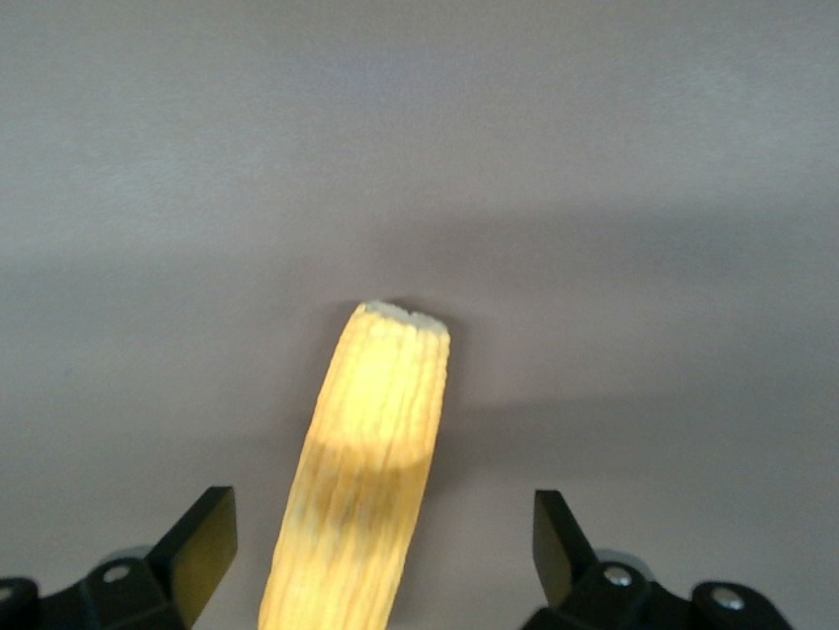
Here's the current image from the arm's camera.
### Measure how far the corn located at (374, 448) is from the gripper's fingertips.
1.8 cm, roughly.

